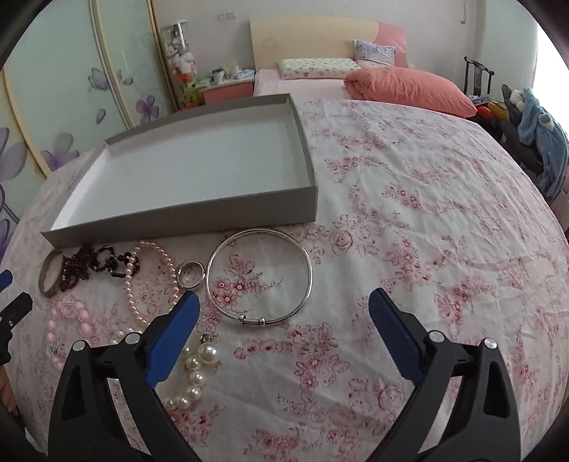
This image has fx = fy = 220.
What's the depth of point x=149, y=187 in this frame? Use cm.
Approximately 21.0 cm.

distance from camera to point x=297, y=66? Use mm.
Approximately 1359 mm.

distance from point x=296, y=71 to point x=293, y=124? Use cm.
Approximately 154.5 cm.

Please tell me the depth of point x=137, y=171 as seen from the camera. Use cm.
Approximately 23.4 cm.

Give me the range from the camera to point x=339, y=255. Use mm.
Approximately 145 mm.

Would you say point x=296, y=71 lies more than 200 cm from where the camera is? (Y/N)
N.

